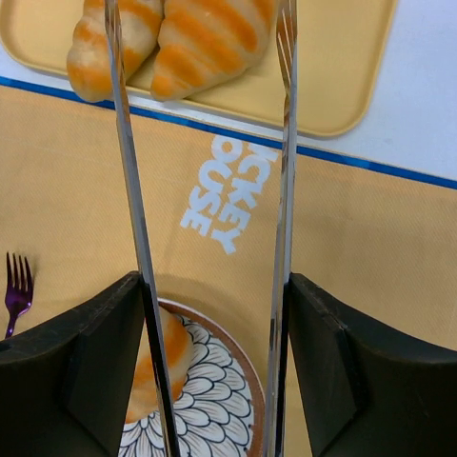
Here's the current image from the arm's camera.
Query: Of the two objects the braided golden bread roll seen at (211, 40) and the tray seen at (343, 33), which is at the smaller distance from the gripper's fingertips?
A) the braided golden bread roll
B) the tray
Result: A
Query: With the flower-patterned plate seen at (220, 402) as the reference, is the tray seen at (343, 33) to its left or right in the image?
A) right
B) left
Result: A
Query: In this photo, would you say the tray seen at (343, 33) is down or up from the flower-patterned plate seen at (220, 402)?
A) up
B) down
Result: A
